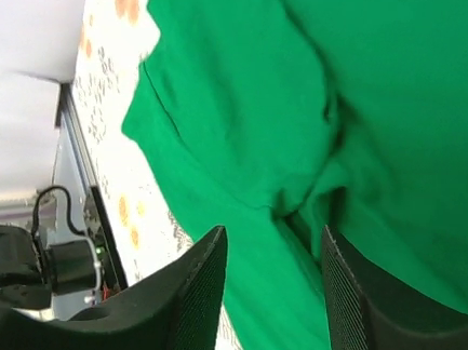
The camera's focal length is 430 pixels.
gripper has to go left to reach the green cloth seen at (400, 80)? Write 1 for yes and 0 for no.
0
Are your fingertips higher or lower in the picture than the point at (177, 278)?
higher
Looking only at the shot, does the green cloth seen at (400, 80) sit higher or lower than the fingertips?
higher
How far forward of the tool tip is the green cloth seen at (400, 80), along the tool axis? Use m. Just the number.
0.049
